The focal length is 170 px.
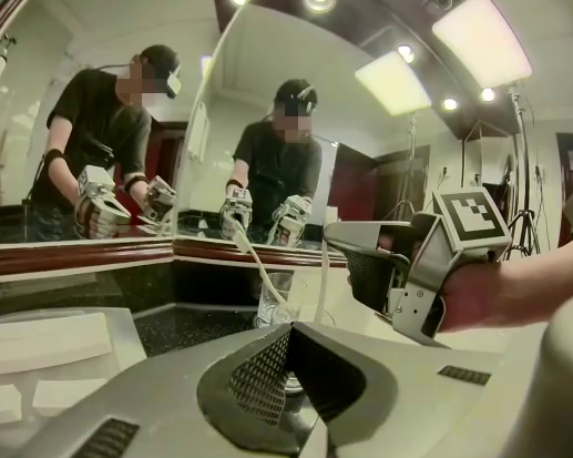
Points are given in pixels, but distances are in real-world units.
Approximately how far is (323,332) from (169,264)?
0.935 feet

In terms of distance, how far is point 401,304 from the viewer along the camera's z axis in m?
0.121

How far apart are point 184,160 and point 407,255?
34.5cm

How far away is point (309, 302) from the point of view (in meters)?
0.358

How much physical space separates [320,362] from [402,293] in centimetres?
10.5

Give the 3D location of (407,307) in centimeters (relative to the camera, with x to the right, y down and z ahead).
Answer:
(10.6, 6.8, 11.7)

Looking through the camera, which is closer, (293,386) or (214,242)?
(293,386)

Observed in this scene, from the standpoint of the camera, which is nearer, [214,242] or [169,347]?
[169,347]

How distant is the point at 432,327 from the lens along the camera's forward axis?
103mm

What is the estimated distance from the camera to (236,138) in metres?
1.579

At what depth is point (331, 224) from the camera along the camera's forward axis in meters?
0.196

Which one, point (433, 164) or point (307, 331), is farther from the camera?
point (433, 164)

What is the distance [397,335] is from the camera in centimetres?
27.8

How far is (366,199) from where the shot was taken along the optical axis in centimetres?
203.9

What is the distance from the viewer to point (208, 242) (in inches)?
11.12

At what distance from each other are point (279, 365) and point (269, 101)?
2.085 m

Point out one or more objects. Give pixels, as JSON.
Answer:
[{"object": "cup", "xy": [278, 311]}]

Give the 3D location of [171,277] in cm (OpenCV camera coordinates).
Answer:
(-21.0, 8.6, 26.1)
